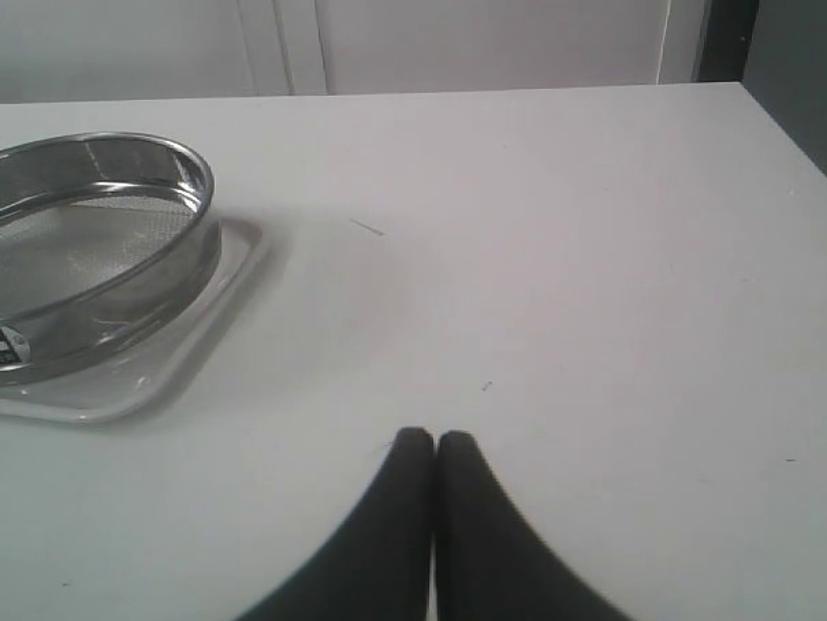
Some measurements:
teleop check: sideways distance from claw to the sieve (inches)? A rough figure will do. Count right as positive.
-9
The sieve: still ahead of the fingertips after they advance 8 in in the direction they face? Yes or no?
Yes
